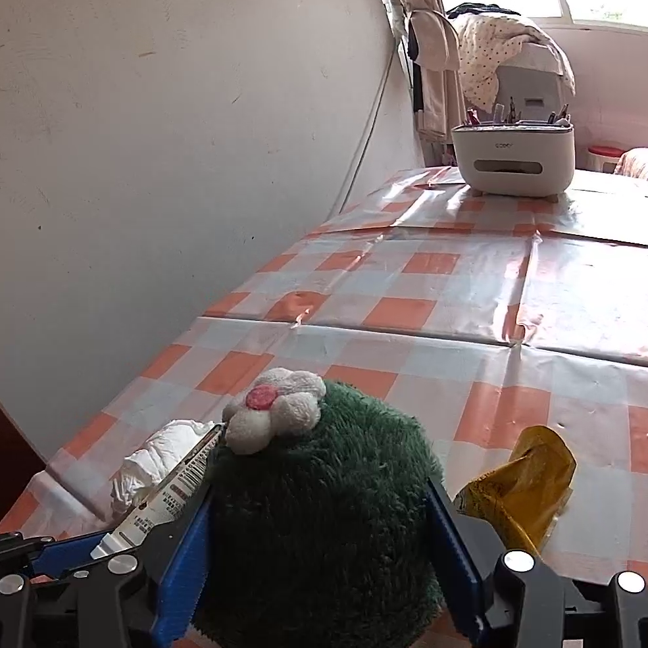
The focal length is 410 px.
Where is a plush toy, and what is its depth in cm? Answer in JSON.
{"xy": [322, 585], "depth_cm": 9.4}
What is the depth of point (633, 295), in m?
0.289
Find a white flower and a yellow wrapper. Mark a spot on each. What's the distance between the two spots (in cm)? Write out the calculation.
White flower: pixel (281, 401), depth ≈ 11.1 cm
Yellow wrapper: pixel (519, 497), depth ≈ 15.5 cm
Offset across the image ≈ 10.6 cm
Depth offset = 15.5 − 11.1 = 4.4 cm
Straight-line distance = √(offset across the image² + depth offset²) = √(10.6² + 4.4²) = 11.5 cm
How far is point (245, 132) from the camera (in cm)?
67.2
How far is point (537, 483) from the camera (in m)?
0.156
